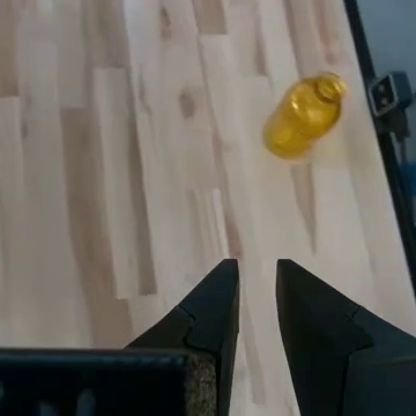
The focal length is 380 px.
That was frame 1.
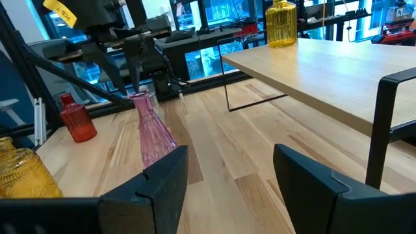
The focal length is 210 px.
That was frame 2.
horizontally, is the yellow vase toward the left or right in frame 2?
right
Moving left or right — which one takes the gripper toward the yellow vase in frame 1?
right
